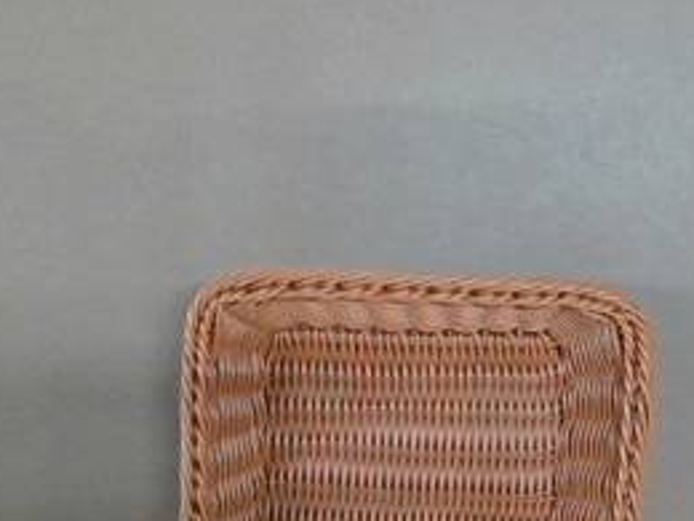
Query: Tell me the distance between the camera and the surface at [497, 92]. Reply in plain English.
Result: Maybe 57.9 cm.
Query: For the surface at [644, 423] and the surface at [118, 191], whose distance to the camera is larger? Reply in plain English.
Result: The surface at [118, 191] lies farther out.
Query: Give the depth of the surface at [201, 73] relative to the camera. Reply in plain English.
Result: It's roughly 59.1 cm from the lens.
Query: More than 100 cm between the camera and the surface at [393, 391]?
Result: No.
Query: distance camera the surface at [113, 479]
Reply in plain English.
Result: Maybe 60.1 cm.
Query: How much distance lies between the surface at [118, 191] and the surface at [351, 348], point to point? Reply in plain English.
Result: I get 15.6 cm.
